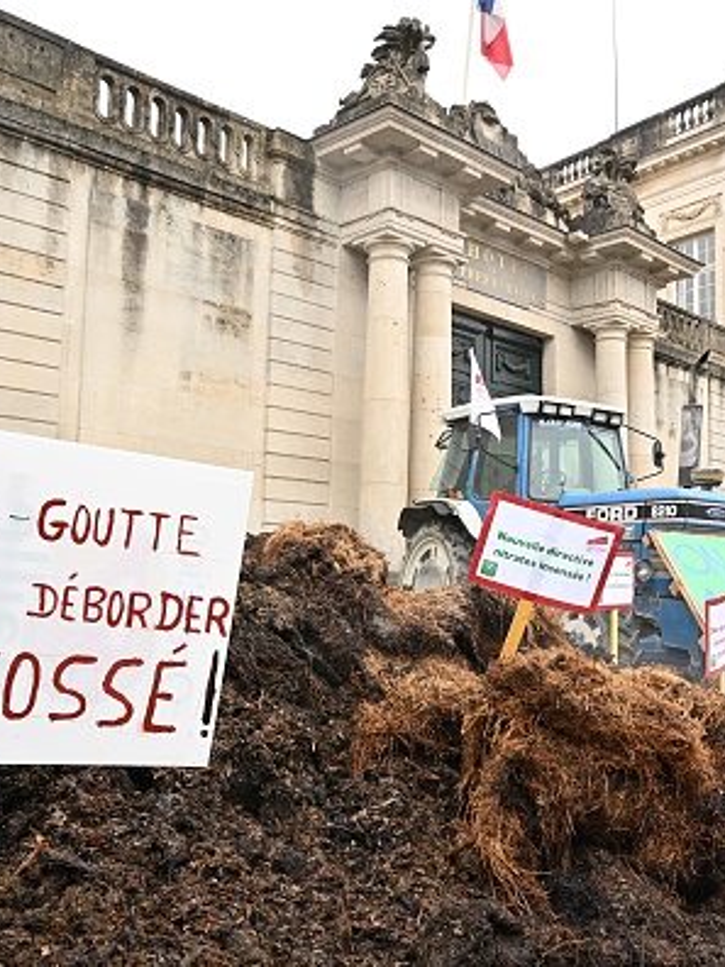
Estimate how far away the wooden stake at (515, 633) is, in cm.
408.6
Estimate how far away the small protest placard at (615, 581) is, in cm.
634.4
